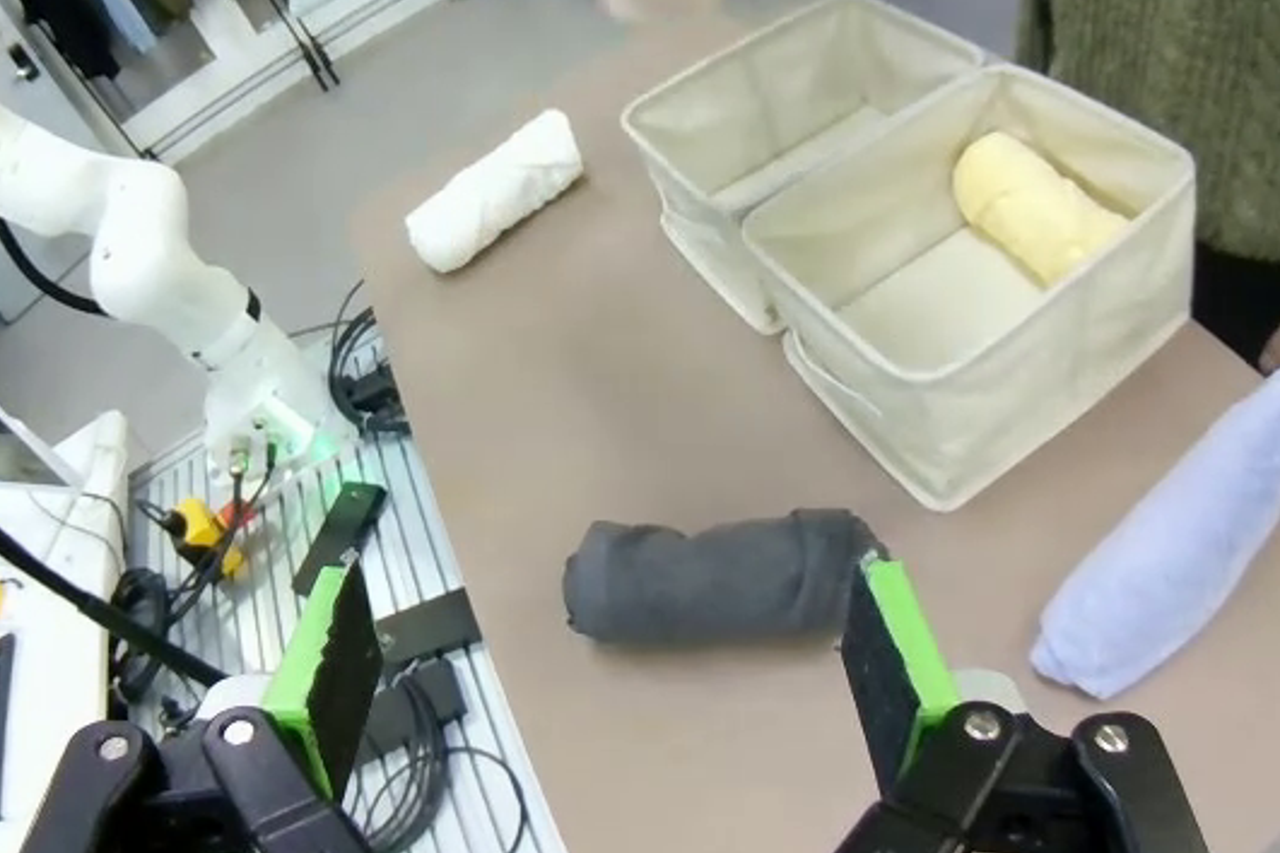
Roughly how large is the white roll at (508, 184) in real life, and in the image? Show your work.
Actual span ≈ 21.3 cm
Edges: (418, 251), (573, 136)
Span in the image = √((573 − 418)² + (251 − 136)²) = 193 px
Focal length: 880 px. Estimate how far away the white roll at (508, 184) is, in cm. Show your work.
Distance from the camera = focal length × actual span ÷ span in the image = 880 × 21.3 ÷ 193 = 97.1 cm
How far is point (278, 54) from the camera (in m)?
4.175
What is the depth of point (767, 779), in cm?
49.1
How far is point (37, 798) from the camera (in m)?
0.767
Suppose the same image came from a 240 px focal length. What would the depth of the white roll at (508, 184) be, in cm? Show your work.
Distance from the camera = focal length × actual span ÷ span in the image = 240 × 21.3 ÷ 193 = 26.5 cm
